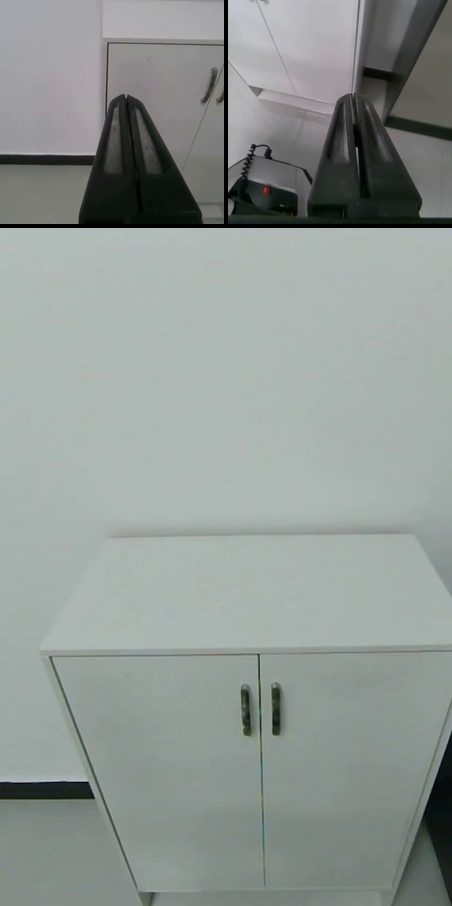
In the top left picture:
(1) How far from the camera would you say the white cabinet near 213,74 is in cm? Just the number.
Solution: 41.0
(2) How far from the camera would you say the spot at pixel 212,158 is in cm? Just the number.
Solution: 58.1
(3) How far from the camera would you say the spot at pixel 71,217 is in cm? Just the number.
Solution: 79.4
